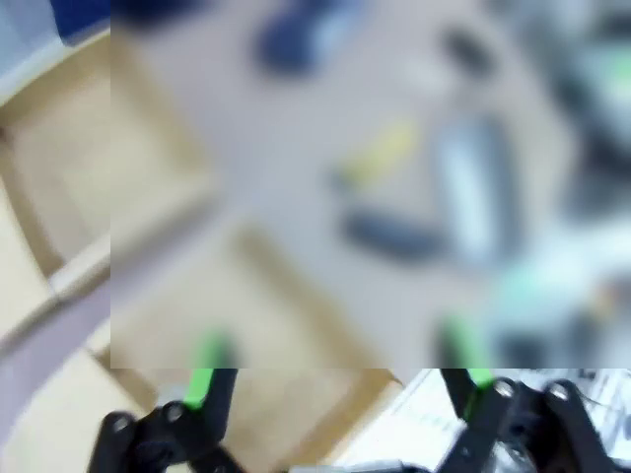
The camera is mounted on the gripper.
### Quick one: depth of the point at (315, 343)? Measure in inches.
16.1

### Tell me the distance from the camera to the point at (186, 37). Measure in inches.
16.5

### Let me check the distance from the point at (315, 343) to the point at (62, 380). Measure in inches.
10.9

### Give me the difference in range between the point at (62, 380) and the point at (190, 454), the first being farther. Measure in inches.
6.2

